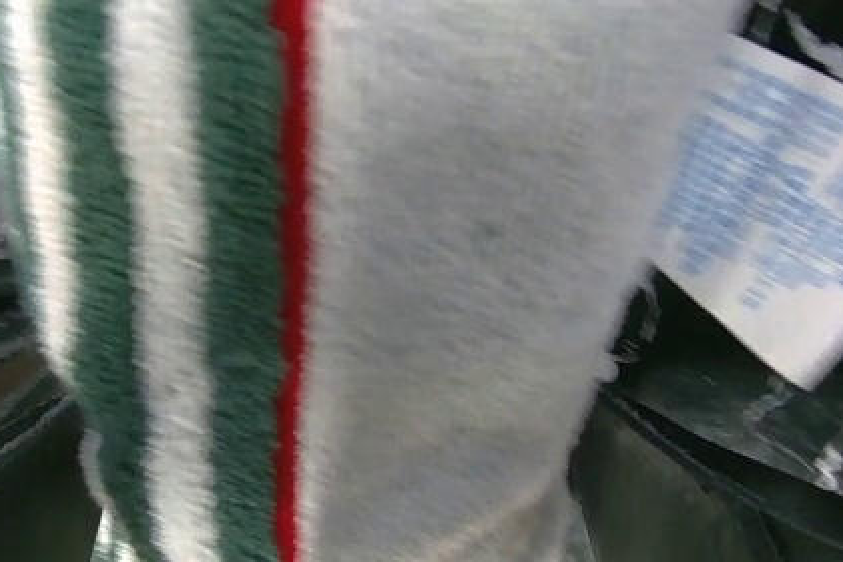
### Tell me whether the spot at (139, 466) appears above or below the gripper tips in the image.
below

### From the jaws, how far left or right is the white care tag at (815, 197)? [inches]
right: 2.9

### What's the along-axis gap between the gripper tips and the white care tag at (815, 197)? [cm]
0.7

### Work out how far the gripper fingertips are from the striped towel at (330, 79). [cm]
8.7

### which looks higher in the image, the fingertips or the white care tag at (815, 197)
the white care tag at (815, 197)

